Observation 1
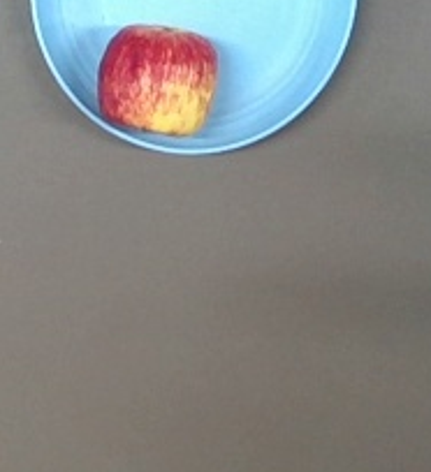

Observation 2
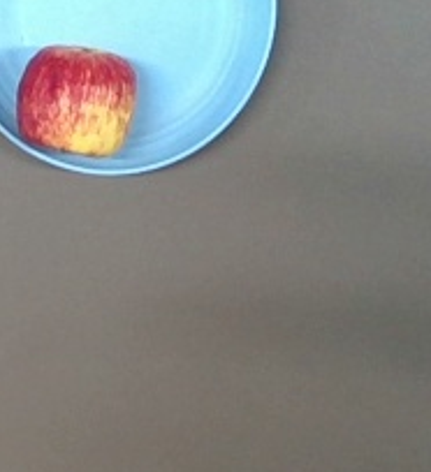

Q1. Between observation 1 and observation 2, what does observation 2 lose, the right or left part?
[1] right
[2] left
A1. [2] left

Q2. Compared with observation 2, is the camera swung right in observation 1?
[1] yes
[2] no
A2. [2] no

